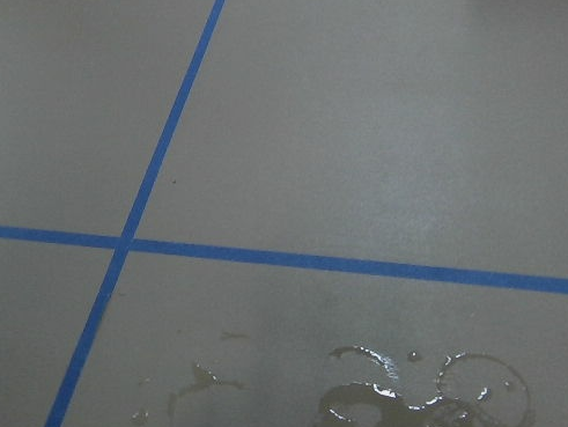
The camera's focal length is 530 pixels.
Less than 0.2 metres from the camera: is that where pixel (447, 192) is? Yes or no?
no
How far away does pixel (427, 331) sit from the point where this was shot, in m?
0.314 metres
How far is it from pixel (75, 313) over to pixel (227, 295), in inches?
4.0 inches
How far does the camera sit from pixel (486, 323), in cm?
31.5 centimetres
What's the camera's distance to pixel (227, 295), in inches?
13.3 inches
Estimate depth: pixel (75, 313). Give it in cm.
33.9 centimetres
